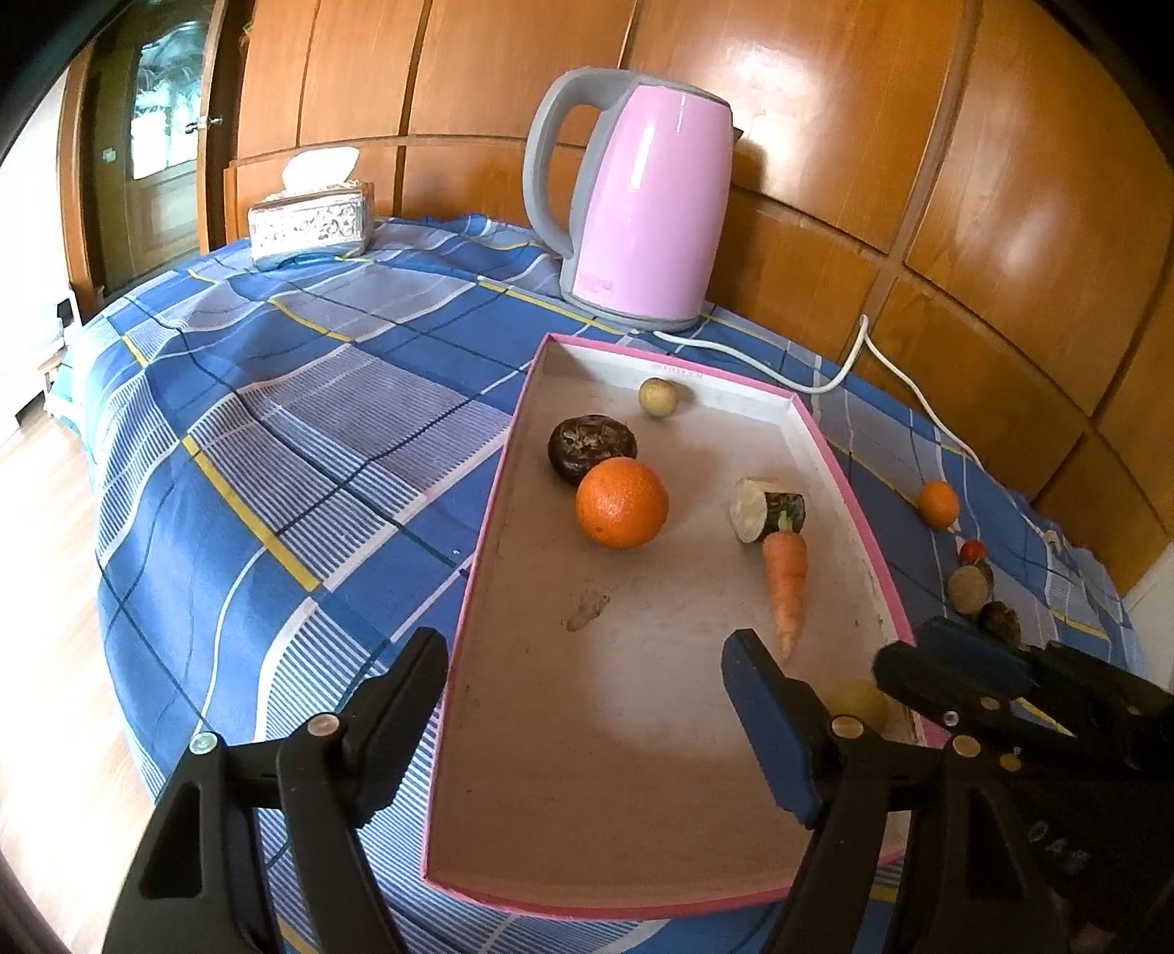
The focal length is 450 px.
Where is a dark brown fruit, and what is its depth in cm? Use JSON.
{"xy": [585, 442], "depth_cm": 21.8}
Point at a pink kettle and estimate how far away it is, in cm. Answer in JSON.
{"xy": [637, 253], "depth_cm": 34.3}
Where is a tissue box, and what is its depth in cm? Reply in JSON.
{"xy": [332, 220], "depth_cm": 42.6}
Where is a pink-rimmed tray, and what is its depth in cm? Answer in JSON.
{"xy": [596, 780], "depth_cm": 13.2}
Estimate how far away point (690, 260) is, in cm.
35.4
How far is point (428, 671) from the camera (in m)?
0.095
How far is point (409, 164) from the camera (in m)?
0.566
